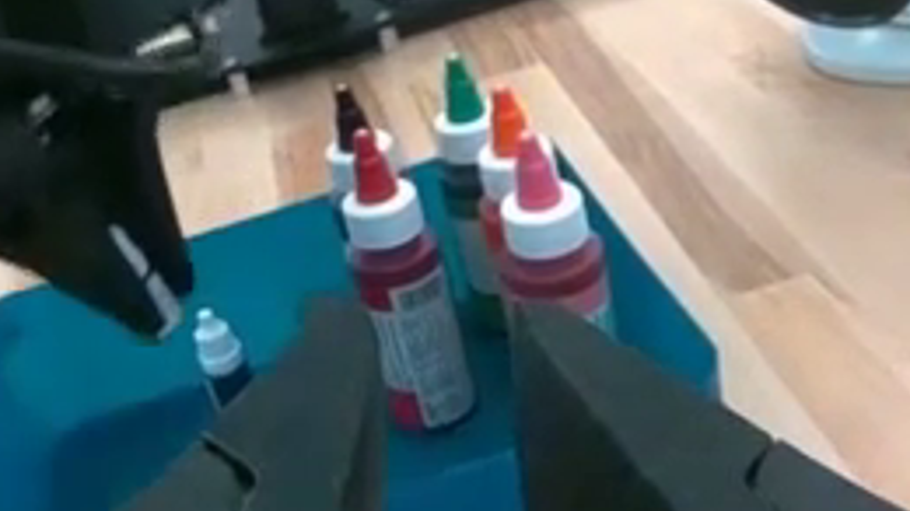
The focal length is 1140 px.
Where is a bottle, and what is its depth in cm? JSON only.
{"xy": [397, 274], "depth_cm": 40.2}
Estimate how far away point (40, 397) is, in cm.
48.9
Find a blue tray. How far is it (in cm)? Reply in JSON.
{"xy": [78, 411], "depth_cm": 49.8}
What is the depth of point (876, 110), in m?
0.552
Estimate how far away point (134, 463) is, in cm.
46.8
